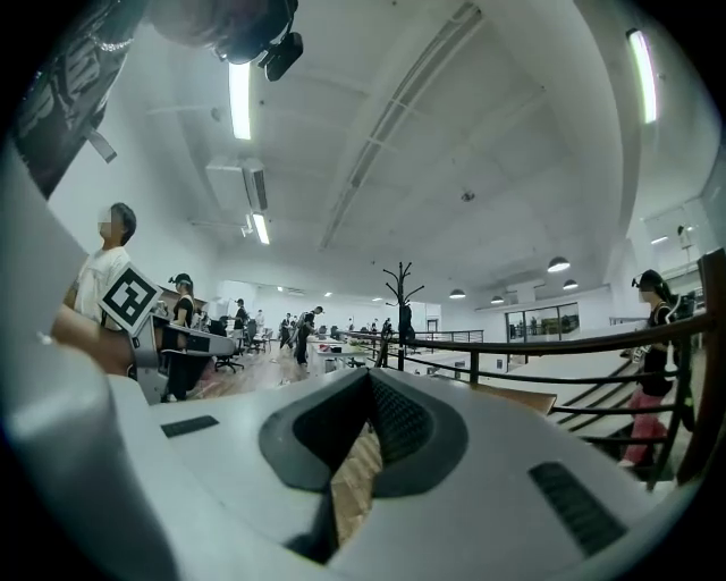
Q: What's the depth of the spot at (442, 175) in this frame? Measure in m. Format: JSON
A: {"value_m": 2.54}
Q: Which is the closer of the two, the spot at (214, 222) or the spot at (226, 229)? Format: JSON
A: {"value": "spot at (214, 222)"}
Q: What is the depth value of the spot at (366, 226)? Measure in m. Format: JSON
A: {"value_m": 4.25}
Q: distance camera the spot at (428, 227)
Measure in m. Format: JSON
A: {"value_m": 4.11}
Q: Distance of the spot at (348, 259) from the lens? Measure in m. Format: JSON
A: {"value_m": 5.45}
